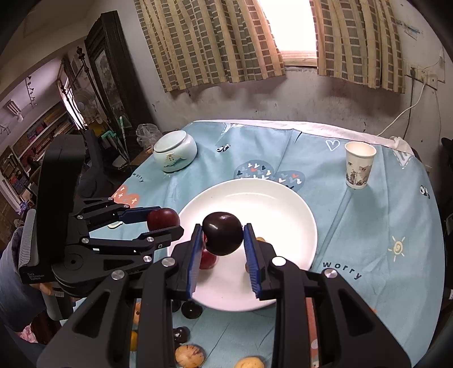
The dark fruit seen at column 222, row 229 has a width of 2.6 cm.
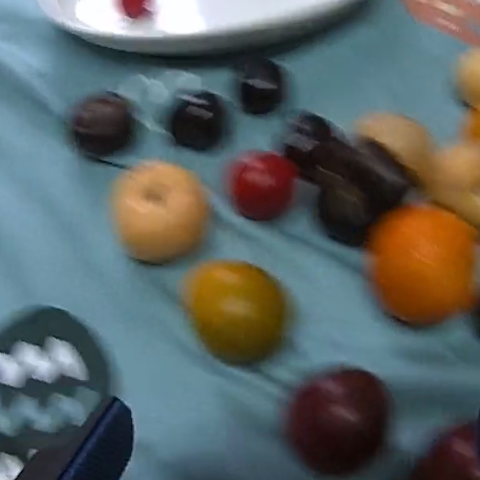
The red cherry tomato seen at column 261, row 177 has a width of 2.9 cm.
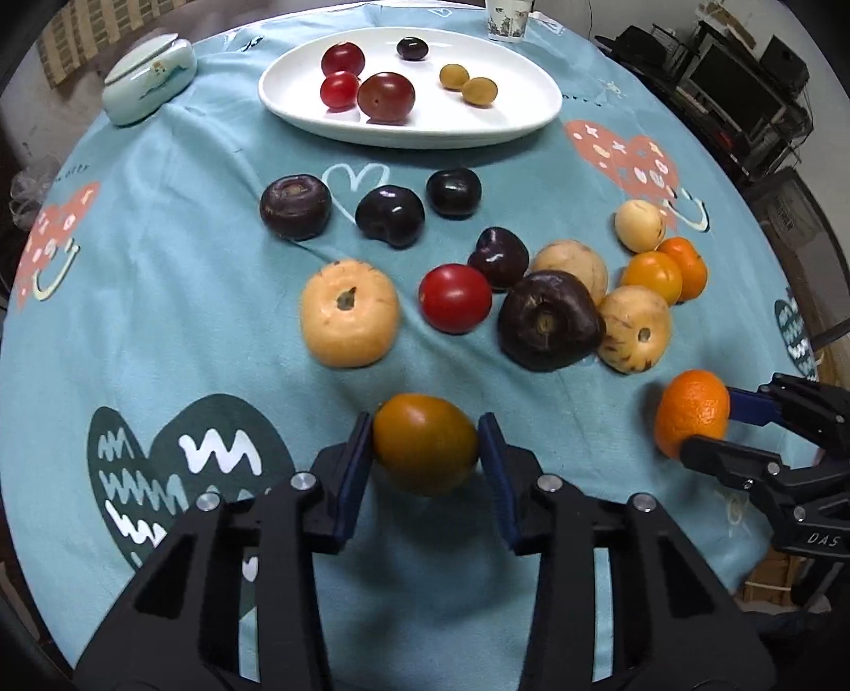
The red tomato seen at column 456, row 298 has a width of 3.2 cm.
